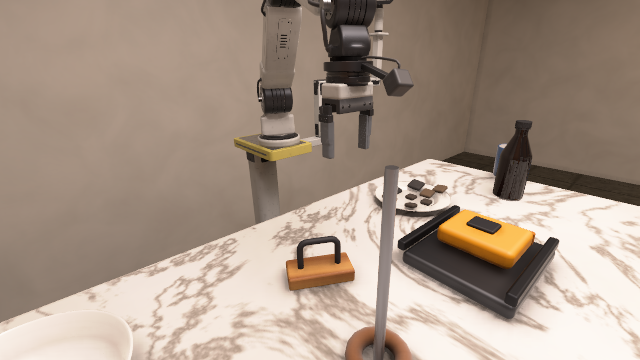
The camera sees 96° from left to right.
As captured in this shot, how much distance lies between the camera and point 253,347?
0.350 meters

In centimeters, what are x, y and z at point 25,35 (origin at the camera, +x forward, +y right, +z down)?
(123.1, -125.9, -61.8)

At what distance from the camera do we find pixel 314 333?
367 millimetres

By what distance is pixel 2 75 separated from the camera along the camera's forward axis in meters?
1.219

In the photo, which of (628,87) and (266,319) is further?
(628,87)

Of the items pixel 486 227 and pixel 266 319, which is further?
pixel 486 227

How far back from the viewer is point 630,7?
2833 millimetres

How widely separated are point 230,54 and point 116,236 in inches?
50.21

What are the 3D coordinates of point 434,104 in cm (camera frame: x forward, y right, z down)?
(351.9, 140.0, -92.3)

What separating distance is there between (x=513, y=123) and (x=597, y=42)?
1.115 metres

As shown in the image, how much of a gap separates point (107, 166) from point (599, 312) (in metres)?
1.919

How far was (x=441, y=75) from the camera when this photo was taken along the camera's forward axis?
344.9cm

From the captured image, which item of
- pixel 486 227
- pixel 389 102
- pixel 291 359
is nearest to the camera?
pixel 291 359

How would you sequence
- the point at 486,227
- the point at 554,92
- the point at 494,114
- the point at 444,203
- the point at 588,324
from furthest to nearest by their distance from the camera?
1. the point at 494,114
2. the point at 554,92
3. the point at 444,203
4. the point at 486,227
5. the point at 588,324

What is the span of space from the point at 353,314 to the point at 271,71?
649 mm

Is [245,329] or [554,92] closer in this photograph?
[245,329]

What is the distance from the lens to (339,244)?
44.9 centimetres

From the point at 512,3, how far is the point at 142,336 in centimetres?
471.8

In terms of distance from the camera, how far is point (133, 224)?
1.697m

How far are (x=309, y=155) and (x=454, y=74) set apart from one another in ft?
7.981

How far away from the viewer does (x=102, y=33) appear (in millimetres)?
1388

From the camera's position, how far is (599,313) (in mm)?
386

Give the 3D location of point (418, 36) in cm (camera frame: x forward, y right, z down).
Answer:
(296.8, 101.6, -148.0)
